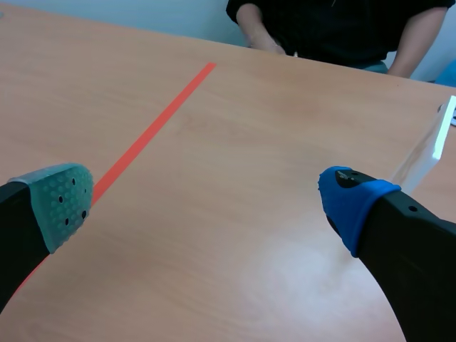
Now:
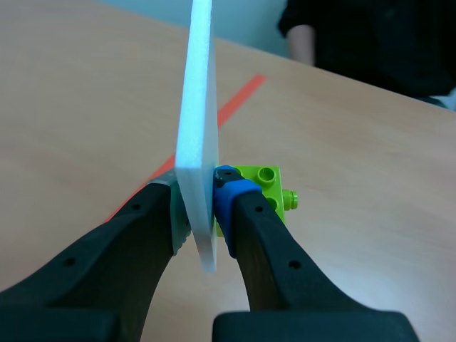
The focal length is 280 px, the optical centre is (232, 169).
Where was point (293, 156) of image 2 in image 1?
[231, 123]
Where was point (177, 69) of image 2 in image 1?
[144, 66]
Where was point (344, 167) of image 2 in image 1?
[268, 127]
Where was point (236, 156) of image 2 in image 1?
[187, 128]
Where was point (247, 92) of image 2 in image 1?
[200, 78]
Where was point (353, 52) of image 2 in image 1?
[298, 31]
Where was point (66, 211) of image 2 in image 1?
hidden
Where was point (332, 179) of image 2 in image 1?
[257, 136]
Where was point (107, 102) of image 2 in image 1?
[91, 99]
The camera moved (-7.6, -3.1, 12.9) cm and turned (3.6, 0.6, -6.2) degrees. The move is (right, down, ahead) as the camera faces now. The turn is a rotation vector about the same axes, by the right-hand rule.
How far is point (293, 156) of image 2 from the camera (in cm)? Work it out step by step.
Match in image 1: (231, 123)
Lens distortion: small
Without the rotation = (231, 123) rotated by (-3.6, -0.6, 6.2) degrees = (232, 141)
Disparity in x = 232 - 293 = -61 px
Pixels from centre = 232 - 232 = 0 px
Depth = (focal length × move right - pixels from centre × move ahead) / disparity = (280 × (-7.6) - 0 × 12.9) / (-61) = (-2128 - 0) / (-61) = -2128 / (-61) = 34.9 cm
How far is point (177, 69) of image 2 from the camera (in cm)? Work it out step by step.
Match in image 1: (144, 66)
Lens distortion: small
Without the rotation = (144, 66) rotated by (-3.6, -0.6, 6.2) degrees = (153, 76)
Disparity in x = 153 - 177 = -24 px
Pixels from centre = 153 - 232 = -79 px
Depth = (focal length × move right - pixels from centre × move ahead) / disparity = (280 × (-7.6) - (-79) × 12.9) / (-24) = (-2128 - (-1019.1)) / (-24) = -1108.9 / (-24) = 46.2 cm
